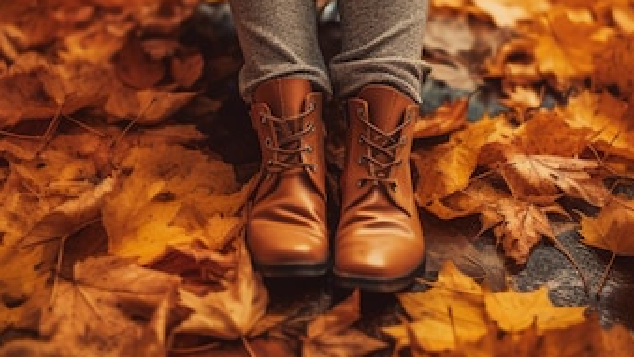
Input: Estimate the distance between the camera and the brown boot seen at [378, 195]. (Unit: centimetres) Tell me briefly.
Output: 85.5 cm from the camera.
